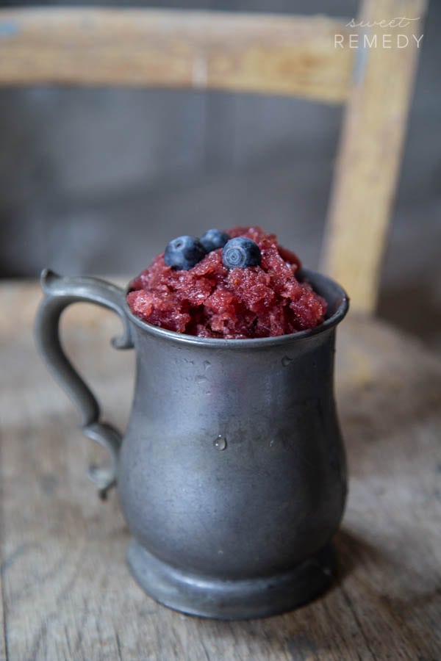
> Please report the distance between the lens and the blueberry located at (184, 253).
It's 0.440 m away.
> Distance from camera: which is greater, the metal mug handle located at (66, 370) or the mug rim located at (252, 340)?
I'd go with the metal mug handle.
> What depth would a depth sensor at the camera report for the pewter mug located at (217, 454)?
0.429 m.
